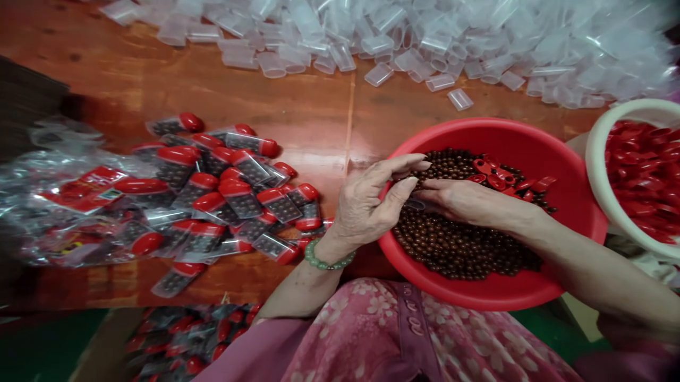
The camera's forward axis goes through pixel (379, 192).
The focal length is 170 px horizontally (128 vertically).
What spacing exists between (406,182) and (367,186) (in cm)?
3.8

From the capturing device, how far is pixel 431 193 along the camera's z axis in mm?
230

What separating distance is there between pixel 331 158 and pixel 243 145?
14.4 centimetres

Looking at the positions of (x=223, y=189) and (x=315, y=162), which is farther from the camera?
(x=315, y=162)

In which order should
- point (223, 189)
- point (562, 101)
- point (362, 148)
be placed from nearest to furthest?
1. point (223, 189)
2. point (362, 148)
3. point (562, 101)

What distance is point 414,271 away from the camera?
19.7 centimetres

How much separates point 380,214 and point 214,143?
12.31 inches

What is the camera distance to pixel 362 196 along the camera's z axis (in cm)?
14.1

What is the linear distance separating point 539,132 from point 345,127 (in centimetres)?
30.8

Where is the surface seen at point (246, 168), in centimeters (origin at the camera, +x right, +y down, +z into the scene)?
(-20.0, -4.8, 25.8)

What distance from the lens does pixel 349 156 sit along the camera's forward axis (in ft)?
1.053

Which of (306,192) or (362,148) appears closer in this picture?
(306,192)

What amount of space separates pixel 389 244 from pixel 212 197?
256mm

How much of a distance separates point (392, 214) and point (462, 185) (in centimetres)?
11.8

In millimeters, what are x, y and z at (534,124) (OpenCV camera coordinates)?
(347, -203, 383)

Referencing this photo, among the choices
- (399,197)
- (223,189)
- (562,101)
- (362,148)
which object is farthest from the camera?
(562,101)

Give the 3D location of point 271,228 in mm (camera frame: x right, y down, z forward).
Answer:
(-175, 77, 277)

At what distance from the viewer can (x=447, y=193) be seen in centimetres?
20.7

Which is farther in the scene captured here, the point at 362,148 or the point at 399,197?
the point at 362,148

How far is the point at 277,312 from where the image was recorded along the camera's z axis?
8.26 inches

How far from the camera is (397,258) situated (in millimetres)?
197

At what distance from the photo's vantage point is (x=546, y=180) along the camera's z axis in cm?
27.5

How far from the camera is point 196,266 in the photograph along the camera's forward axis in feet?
0.865
